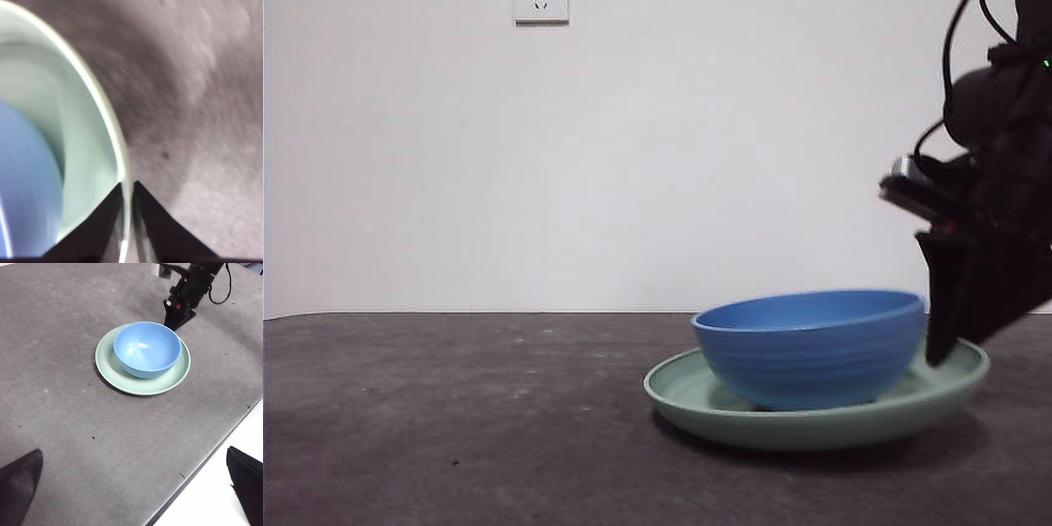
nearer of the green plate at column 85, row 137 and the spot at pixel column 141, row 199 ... The spot at pixel column 141, row 199.
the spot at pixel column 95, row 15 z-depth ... 5.4 inches.
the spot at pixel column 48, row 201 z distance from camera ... 5.4 inches.
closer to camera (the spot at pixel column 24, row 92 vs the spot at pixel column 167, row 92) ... The spot at pixel column 167, row 92.
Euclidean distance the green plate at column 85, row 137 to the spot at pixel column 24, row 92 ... 2.0 inches.
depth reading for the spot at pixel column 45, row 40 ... 5.5 inches.
